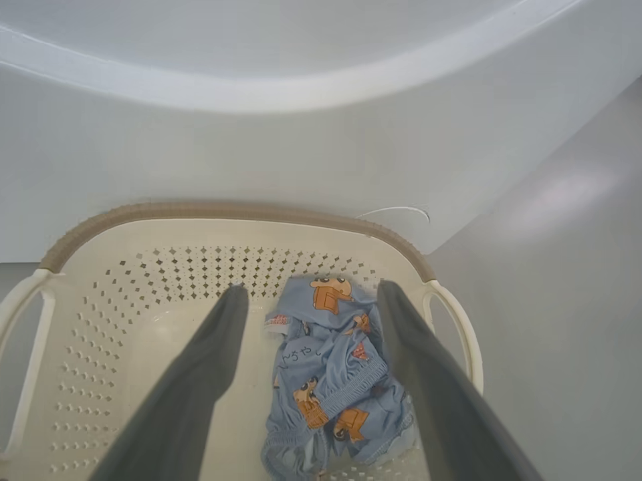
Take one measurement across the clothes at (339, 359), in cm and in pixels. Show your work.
Real span ≈ 16.3 cm
Opposite edges: (339, 277), (339, 455)
Span in pixels = 455 − 277 = 178 px
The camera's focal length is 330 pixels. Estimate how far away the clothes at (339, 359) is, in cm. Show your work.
Distance from the camera = focal length × real span / span in pixels = 330 × 16.3 / 178 = 30.2 cm
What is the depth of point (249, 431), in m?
0.315
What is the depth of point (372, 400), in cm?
28.3
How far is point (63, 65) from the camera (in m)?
0.160
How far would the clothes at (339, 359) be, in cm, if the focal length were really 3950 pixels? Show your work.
Distance from the camera = focal length × real span / span in pixels = 3950 × 16.3 / 178 = 361.7 cm
